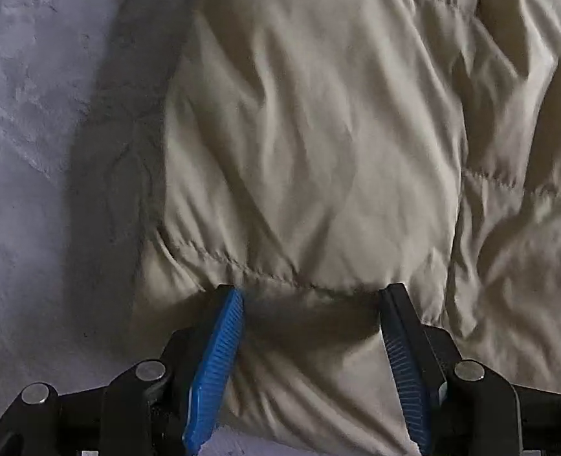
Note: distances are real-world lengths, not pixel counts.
point-to-point distance the spot at x=169, y=56–the spot at x=13, y=133: 9.7 centimeters
point-to-point distance the spot at x=163, y=296–the spot at x=426, y=54: 12.9 centimeters
point-to-point distance the spot at x=310, y=401–the spot at x=4, y=56: 24.1 centimeters
deeper object, the spot at x=169, y=56 vs the spot at x=426, y=54: the spot at x=169, y=56
range to the spot at x=163, y=296: 13.1 centimeters
